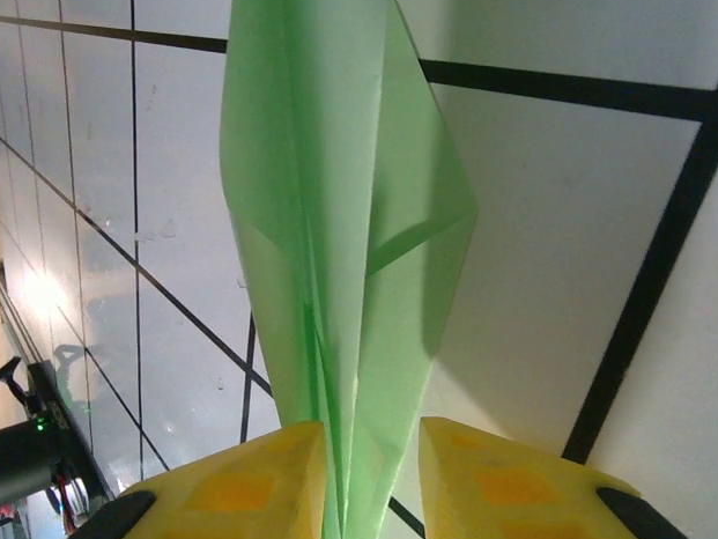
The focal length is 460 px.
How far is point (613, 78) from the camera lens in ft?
0.22

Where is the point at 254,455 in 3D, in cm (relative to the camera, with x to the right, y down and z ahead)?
(-1.7, 3.1, 7.5)

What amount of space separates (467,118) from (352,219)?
0.03m

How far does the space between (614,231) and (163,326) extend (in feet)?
0.62

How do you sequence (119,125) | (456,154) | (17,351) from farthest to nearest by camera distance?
(17,351) → (119,125) → (456,154)

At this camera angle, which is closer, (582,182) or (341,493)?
(582,182)

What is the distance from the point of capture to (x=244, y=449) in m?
0.08

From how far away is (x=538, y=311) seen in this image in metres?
0.08

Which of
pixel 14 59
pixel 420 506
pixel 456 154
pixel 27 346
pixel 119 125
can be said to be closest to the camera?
pixel 456 154

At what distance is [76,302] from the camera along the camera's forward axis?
31.6cm

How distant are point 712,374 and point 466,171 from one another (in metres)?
0.05

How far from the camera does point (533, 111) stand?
7.6 centimetres

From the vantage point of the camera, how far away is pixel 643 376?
7.0 centimetres

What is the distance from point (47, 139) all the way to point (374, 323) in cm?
30.8

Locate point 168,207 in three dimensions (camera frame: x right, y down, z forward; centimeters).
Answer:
(-7.7, -2.5, 18.3)

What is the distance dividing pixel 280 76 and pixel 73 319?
0.31 m

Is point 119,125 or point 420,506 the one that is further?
point 119,125

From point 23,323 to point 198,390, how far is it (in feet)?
1.41

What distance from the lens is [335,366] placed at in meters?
0.10

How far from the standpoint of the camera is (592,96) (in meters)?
0.07

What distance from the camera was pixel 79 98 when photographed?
0.24m

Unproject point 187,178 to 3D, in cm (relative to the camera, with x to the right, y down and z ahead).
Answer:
(-6.3, -3.3, 16.7)

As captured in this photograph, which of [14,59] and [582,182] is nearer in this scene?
[582,182]
